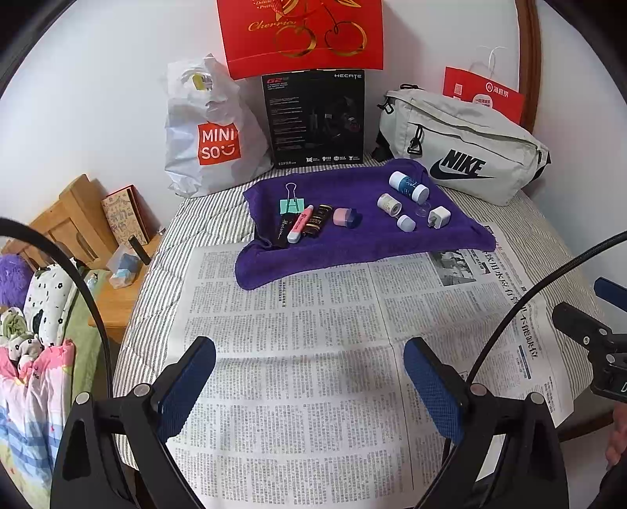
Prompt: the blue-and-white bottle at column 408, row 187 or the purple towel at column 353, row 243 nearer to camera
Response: purple towel

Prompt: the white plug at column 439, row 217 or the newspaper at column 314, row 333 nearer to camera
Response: newspaper

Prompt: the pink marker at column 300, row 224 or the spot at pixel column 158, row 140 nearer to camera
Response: pink marker at column 300, row 224

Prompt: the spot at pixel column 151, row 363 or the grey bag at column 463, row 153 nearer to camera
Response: spot at pixel column 151, row 363

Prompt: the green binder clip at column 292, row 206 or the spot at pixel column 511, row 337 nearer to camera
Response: spot at pixel column 511, row 337

